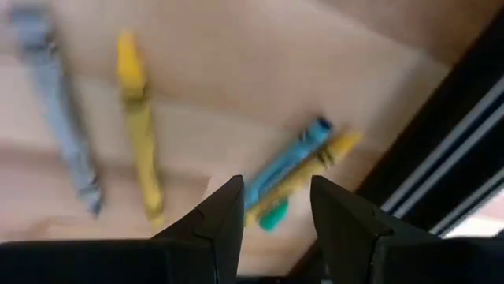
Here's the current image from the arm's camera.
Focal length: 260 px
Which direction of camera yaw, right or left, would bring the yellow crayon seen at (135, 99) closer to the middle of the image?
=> left
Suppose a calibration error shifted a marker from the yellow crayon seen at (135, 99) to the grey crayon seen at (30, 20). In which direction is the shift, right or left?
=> left
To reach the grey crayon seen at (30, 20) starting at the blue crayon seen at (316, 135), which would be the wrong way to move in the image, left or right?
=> right
